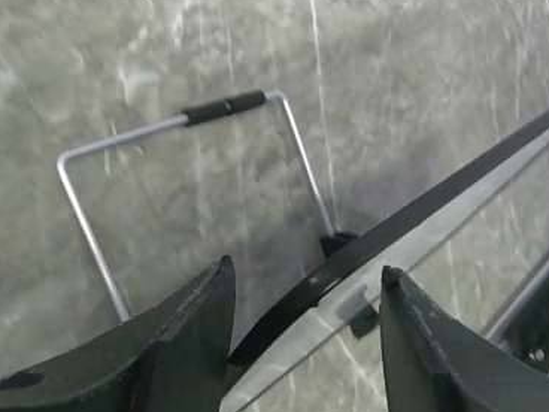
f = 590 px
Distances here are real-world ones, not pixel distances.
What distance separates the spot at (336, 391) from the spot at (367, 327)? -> 50 mm
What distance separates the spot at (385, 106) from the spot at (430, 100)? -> 60 mm
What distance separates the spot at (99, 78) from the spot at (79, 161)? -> 46 mm
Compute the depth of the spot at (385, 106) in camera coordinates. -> 450 mm
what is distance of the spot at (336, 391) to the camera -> 385 mm
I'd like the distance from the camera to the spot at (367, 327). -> 406 mm
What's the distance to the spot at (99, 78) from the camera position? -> 312 mm
